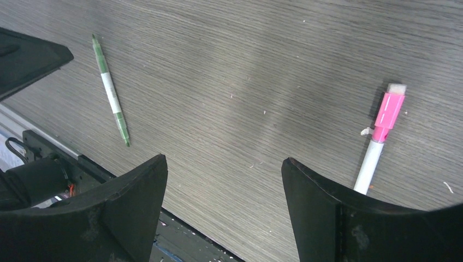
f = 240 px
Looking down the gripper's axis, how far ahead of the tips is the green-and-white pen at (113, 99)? Approximately 5.3 in.
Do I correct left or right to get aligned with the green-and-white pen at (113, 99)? For the green-and-white pen at (113, 99), it's left.
